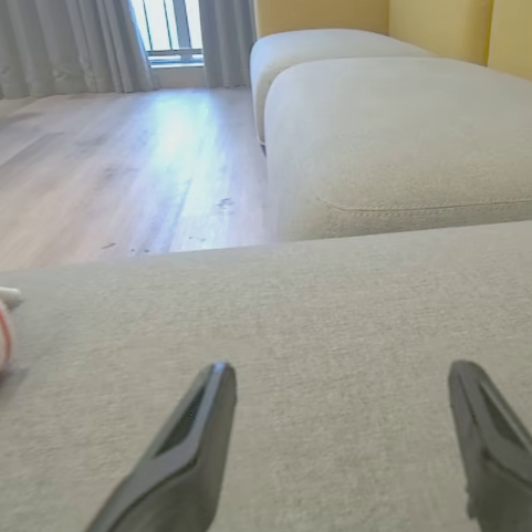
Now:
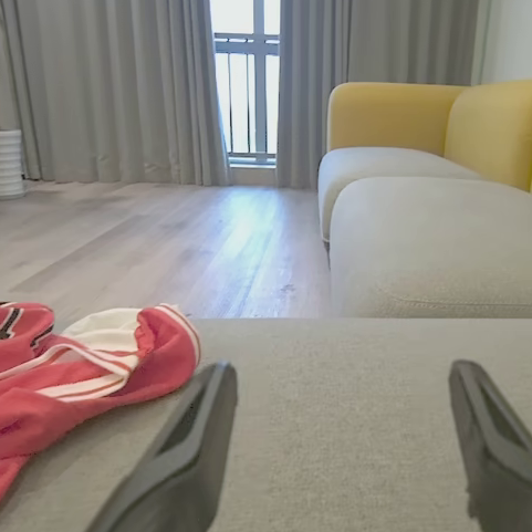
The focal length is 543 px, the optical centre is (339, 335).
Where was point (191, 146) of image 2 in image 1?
[104, 47]
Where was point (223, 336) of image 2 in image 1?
[78, 294]
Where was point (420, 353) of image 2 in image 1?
[365, 295]
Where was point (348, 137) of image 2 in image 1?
[278, 20]
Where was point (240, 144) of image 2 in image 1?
[160, 40]
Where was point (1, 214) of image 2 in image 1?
out of view
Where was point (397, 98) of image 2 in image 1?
out of view
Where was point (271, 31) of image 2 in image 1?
out of view
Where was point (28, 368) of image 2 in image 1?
out of view
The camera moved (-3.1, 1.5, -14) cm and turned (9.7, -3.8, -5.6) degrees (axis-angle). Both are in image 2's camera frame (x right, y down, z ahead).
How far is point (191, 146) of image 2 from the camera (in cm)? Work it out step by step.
In image 1: (104, 47)
Lens distortion: small
Corrected for the turn = (104, 47) rotated by (-9.7, 3.8, 5.6) degrees = (183, 144)
Shift in x = 183 - 191 = -8 px, too small to triangulate
Estimated depth: about 367.2 cm
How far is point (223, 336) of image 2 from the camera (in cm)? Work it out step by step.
In image 1: (78, 294)
Lens distortion: small
Corrected for the turn = (78, 294) rotated by (-9.7, 3.8, 5.6) degrees = (122, 363)
Shift in x = 122 - 223 = -101 px
Pixels from centre = 122 - 339 = -217 px
Depth = (focal length * move right - pixels from centre * move ahead) / shift = (543 * (-3.1) - (-217) * (-14)) / (-101) = (-1683.3 - 3038) / (-101) = -4721.3 / (-101) = 46.7 cm
